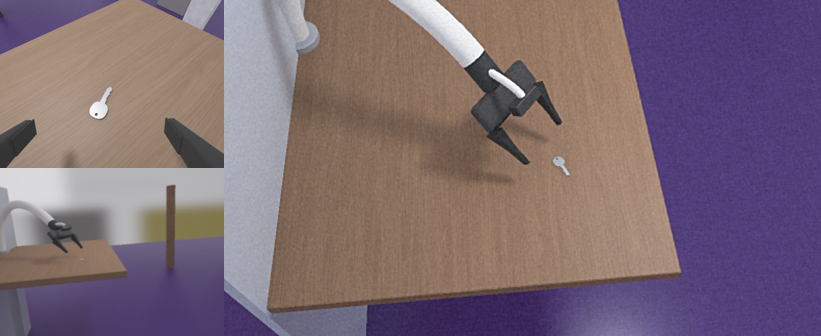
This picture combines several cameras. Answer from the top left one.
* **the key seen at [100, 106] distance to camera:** 6.7 inches
